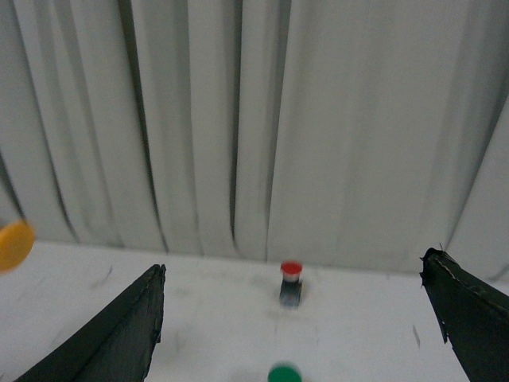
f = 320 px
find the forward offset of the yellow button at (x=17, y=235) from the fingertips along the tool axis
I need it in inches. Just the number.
3.9
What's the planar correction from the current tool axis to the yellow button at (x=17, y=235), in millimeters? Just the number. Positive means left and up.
[174, -64]
